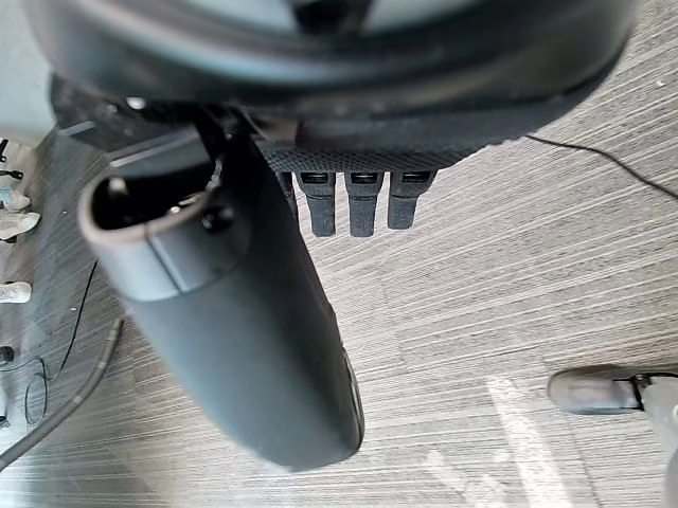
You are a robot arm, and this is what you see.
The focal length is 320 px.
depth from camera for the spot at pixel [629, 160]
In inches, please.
19.3
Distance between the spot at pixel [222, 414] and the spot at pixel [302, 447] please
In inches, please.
0.8
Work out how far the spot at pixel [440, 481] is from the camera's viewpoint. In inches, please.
23.4
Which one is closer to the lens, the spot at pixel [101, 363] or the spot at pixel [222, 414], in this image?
spot at pixel [222, 414]
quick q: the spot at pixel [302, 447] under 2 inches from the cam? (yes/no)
no
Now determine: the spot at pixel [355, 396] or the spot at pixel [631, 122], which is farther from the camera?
spot at pixel [631, 122]
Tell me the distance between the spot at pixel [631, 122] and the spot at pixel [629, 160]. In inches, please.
2.4
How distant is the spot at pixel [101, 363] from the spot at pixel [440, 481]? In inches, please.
45.8
